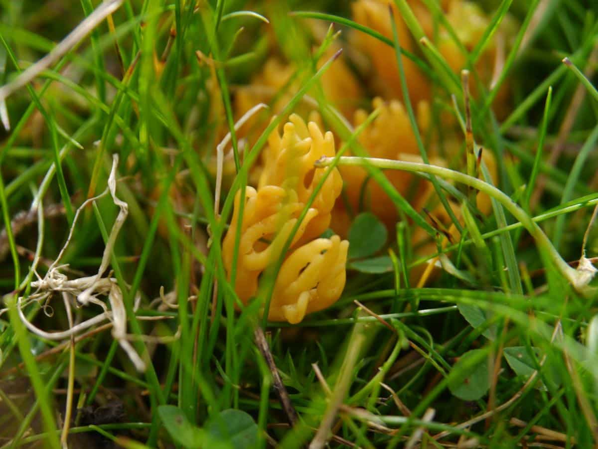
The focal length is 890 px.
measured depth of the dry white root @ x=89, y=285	15.6 centimetres
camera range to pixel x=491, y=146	18.9 centimetres
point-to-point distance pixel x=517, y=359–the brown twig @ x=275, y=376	4.2 centimetres
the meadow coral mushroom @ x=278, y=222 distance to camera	15.4 centimetres
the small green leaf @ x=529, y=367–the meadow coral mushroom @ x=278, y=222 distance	4.9 centimetres
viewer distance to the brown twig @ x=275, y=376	15.1 centimetres
